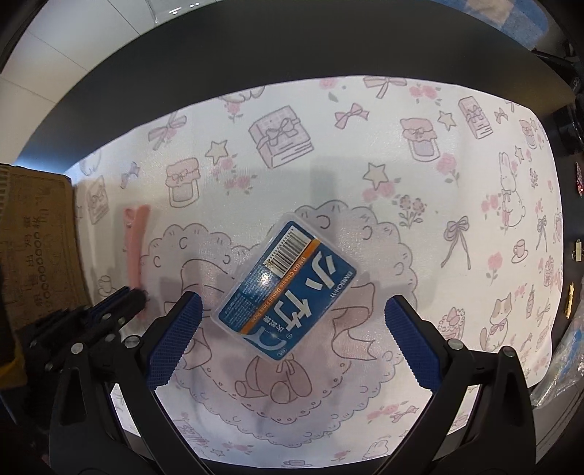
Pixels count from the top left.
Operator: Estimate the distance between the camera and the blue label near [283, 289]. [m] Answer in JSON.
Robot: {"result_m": 0.147}
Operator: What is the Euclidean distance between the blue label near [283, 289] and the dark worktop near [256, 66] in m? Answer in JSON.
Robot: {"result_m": 0.174}
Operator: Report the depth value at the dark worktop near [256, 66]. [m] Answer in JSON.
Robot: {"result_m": 0.145}
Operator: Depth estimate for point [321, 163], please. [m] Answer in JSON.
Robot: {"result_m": 0.144}
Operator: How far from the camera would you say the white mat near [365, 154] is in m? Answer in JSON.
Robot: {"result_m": 0.142}
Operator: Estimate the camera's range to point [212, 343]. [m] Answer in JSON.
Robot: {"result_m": 0.152}
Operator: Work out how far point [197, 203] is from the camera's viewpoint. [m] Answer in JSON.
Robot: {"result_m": 0.149}
